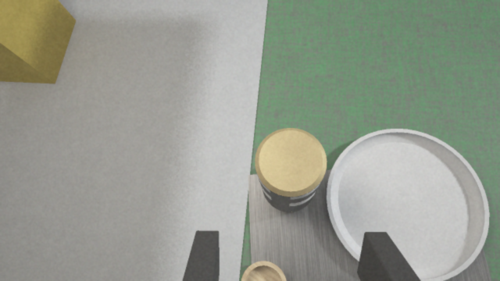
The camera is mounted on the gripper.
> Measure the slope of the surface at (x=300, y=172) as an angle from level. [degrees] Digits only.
0
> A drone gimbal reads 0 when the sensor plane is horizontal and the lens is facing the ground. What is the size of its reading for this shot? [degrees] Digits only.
20
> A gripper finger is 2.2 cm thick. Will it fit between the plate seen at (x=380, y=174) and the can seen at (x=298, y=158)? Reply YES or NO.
NO
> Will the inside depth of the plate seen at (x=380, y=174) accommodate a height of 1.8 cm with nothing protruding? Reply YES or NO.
NO
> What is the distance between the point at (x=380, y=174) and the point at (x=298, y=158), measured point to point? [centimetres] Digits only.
15.9
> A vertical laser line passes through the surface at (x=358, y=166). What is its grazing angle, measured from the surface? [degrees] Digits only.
90
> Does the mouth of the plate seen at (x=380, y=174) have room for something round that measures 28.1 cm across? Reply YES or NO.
NO
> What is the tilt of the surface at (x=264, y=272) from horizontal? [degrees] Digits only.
0
